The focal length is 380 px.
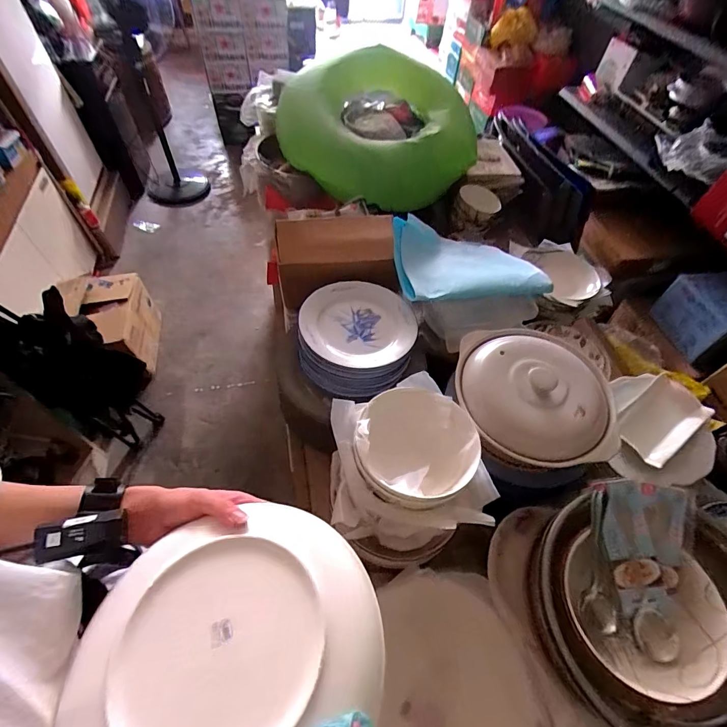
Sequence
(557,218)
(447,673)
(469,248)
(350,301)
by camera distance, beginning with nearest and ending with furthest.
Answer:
(447,673)
(350,301)
(469,248)
(557,218)

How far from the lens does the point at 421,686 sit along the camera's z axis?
1.641 ft

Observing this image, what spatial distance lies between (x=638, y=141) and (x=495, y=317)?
1.964m

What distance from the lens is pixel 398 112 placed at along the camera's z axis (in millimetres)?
1213

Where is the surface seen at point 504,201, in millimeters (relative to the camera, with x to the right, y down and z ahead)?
(441, -505, 1198)

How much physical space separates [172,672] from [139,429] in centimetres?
148.2

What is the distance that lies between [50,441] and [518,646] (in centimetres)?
153.8

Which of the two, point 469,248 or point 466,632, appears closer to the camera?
point 466,632

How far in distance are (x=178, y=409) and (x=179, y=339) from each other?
36.8cm

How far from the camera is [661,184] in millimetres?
1592

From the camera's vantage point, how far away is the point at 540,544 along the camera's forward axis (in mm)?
512

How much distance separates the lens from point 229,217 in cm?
245.4

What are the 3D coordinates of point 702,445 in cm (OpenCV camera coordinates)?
(58.9, 14.3, 66.7)

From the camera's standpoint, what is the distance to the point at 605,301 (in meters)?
0.878

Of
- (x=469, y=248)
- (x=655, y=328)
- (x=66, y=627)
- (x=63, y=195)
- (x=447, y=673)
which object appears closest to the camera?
(x=66, y=627)

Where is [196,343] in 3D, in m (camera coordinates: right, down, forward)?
(-0.830, -0.098, 1.910)

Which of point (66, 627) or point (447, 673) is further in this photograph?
point (447, 673)

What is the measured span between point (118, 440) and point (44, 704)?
1469 mm

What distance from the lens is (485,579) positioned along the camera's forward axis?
1.769 ft

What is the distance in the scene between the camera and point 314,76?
1033 millimetres

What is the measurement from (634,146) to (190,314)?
8.007 feet

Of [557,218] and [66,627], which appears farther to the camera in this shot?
[557,218]

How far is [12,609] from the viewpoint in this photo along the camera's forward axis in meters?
0.280
